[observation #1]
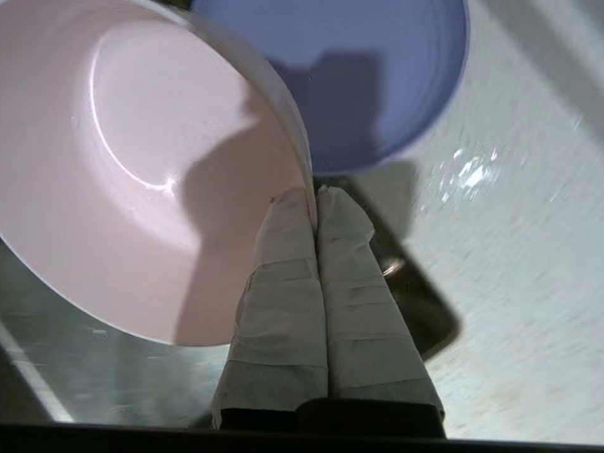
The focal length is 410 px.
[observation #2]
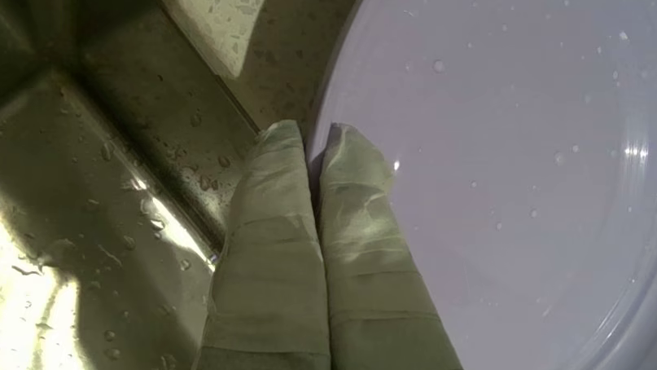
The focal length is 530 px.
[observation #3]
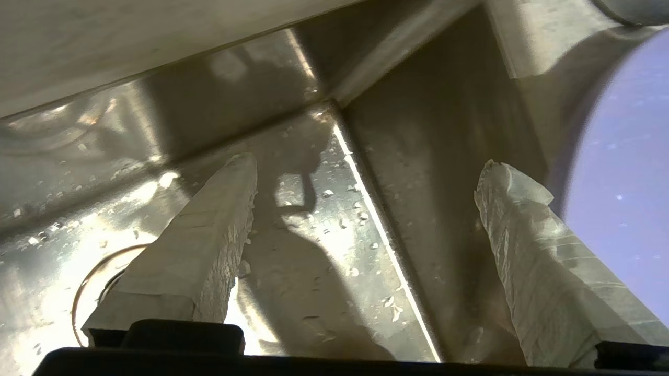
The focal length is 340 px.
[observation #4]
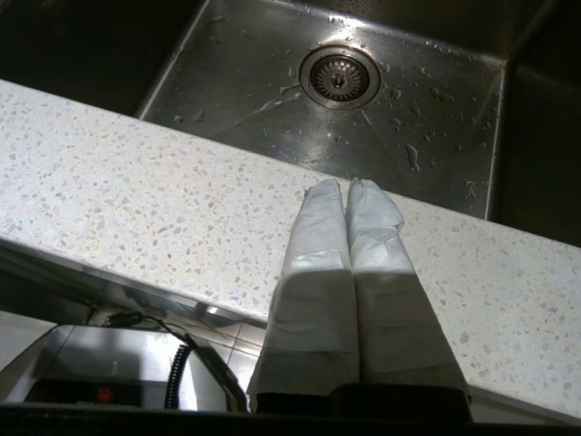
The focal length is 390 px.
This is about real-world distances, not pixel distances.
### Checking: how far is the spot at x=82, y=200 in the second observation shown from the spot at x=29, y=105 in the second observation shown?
Roughly 7.1 centimetres in a straight line.

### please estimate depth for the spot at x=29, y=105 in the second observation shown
31.6 centimetres from the camera.

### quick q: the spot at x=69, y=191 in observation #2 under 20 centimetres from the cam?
nope

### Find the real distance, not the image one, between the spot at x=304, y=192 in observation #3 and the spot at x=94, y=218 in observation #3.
Somewhere around 18.8 centimetres.

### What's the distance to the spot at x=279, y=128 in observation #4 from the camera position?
About 54.4 centimetres from the camera.

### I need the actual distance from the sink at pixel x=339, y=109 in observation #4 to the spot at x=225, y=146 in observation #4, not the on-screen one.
About 34.1 centimetres apart.

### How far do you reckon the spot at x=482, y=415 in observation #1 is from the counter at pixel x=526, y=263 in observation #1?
Best guess: 12.2 centimetres.

